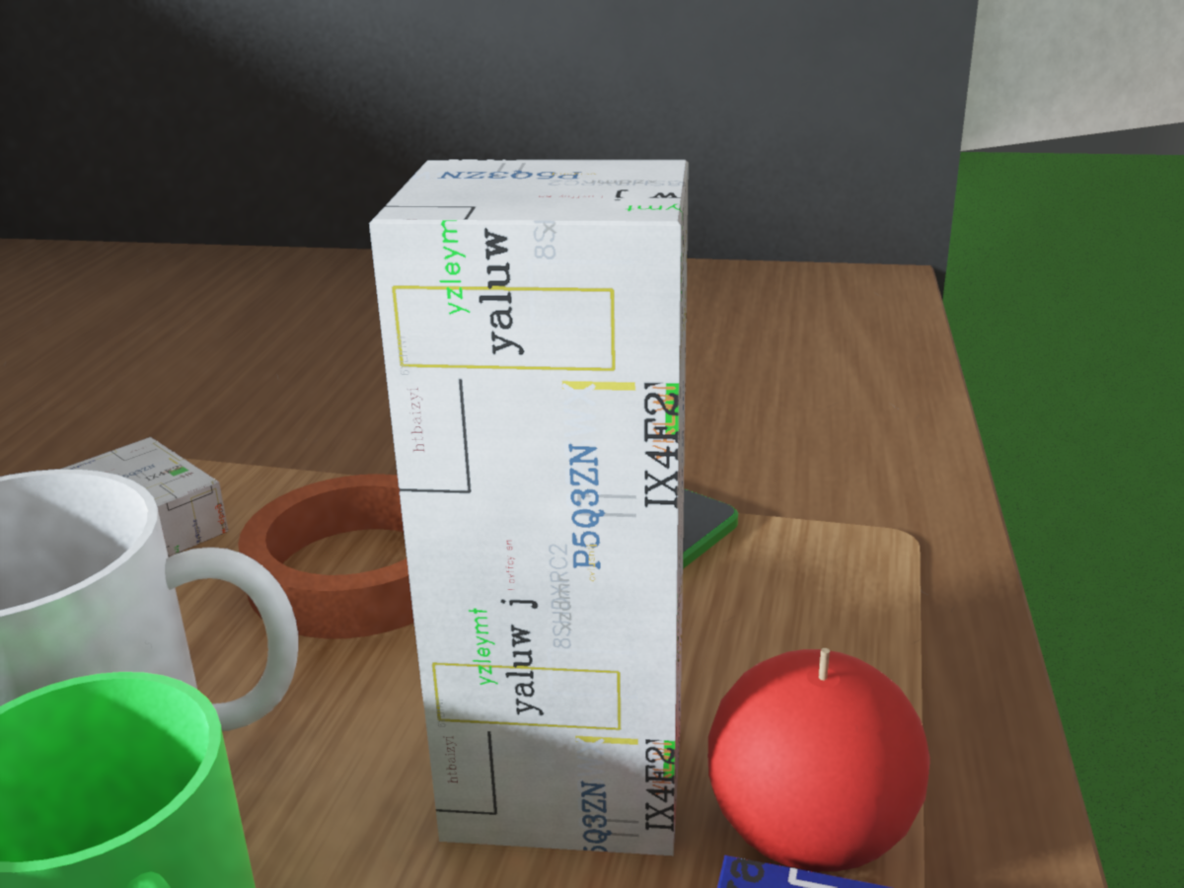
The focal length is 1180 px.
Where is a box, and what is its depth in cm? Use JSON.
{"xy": [543, 488], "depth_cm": 32.3}
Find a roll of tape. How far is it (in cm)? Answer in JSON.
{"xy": [320, 520], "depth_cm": 55.7}
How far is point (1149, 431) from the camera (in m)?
2.423
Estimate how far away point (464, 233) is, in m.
0.291
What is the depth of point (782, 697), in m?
0.356
